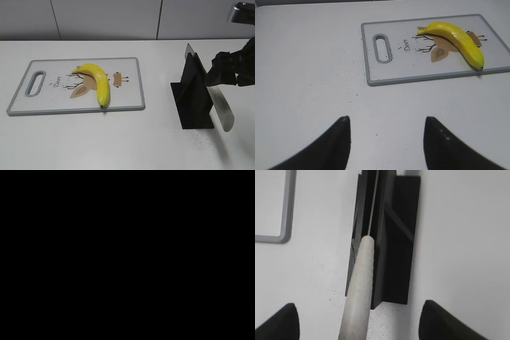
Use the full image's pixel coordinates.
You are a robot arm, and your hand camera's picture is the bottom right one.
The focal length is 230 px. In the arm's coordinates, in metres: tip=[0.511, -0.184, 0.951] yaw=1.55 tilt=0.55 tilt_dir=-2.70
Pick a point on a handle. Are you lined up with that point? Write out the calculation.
Handle: at (354, 323)
Spot straight below the gripper: (370, 313)
Gap right in the picture ~ -0.010 m
Gap up in the picture ~ -0.006 m
Picture right, in the arm's axes = (cos(yaw), sin(yaw)) = (cos(1.55), sin(1.55)) = (0.021, 1.000)
Picture up, in the arm's axes = (-sin(yaw), cos(yaw)) = (-1.000, 0.021)
Move = gap right * picture right + gap up * picture up = -0.010 * (0.021, 1.000) + (-0.006) * (-1.000, 0.021) = (0.006, -0.010) m
New position = tip + move = (0.511, -0.184) + (0.006, -0.010) = (0.517, -0.194) m
Distance to move = sqrt(0.006**2 + (-0.010)**2) = 0.012 m
Lined up (within 0.02 m)? 0.012 < 0.02, so yes
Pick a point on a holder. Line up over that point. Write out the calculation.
Holder: at (394, 239)
Spot straight below the gripper: (370, 313)
Gap right in the picture ~ 0.004 m
Gap up in the picture ~ 0.073 m
Picture right, in the arm's axes = (cos(yaw), sin(yaw)) = (cos(1.55), sin(1.55)) = (0.021, 1.000)
Picture up, in the arm's axes = (-sin(yaw), cos(yaw)) = (-1.000, 0.021)
Move = gap right * picture right + gap up * picture up = 0.004 * (0.021, 1.000) + 0.073 * (-1.000, 0.021) = (-0.073, 0.006) m
New position = tip + move = (0.511, -0.184) + (-0.073, 0.006) = (0.438, -0.178) m
Distance to move = sqrt((-0.073)**2 + 0.006**2) = 0.073 m
Already lined up (within 0.02 m)? 0.073 >= 0.02, so no
